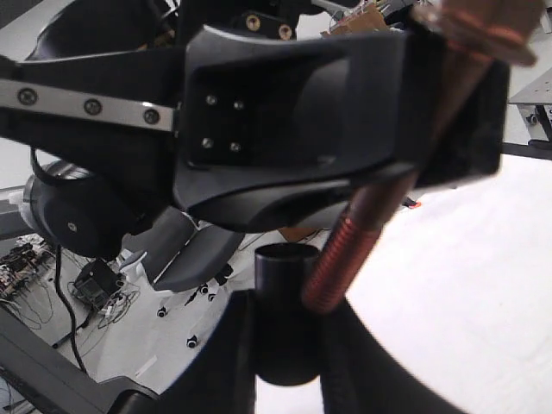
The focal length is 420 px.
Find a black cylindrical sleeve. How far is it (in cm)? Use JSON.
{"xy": [284, 270], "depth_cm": 10.1}
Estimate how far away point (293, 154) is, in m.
0.104
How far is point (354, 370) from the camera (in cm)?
7.7
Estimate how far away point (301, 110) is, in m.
0.101
